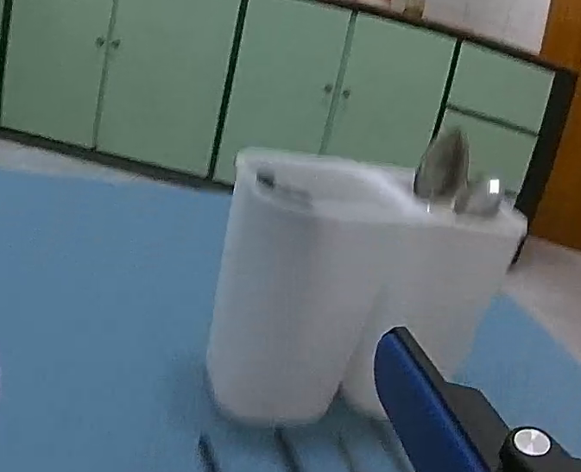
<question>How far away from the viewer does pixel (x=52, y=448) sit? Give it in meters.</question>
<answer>0.204</answer>
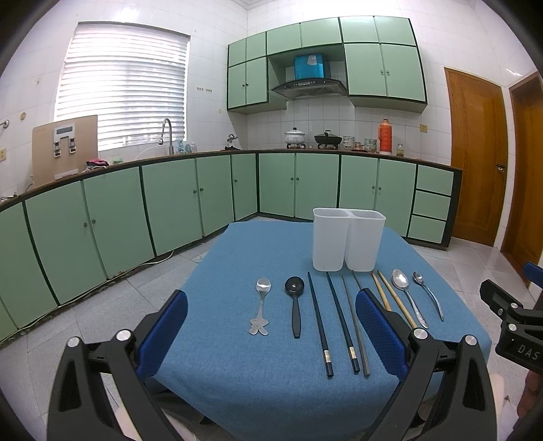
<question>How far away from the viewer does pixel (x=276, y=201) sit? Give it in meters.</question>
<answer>2.313</answer>
